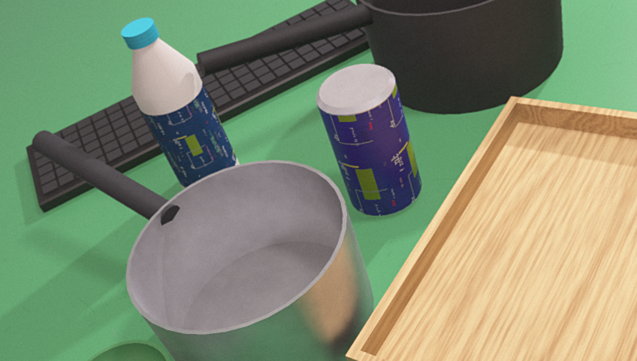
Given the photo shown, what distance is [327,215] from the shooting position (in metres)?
0.612

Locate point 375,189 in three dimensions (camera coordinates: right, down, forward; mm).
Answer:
(48, 8, 635)

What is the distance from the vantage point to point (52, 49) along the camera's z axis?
111.4 centimetres

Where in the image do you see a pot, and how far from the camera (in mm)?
[240, 260], 664 mm

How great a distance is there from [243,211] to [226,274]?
6.0 cm

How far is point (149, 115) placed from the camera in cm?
68.6

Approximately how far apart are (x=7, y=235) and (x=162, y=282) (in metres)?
0.284

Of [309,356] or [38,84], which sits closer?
[309,356]

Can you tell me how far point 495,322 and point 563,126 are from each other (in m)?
0.218

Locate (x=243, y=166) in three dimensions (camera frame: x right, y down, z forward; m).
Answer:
(-0.061, -0.011, 0.612)

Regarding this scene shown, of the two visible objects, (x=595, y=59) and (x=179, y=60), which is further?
(x=595, y=59)

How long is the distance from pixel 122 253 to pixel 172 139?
4.82 inches

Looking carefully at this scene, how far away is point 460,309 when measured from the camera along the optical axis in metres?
0.561

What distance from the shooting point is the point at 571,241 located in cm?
57.9

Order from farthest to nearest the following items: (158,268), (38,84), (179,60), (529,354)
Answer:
(38,84)
(179,60)
(158,268)
(529,354)

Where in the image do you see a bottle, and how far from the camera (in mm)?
(176, 106), 677 mm

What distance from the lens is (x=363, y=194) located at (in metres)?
0.643

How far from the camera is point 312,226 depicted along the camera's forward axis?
64.1cm

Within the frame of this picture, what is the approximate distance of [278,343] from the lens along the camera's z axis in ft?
1.651
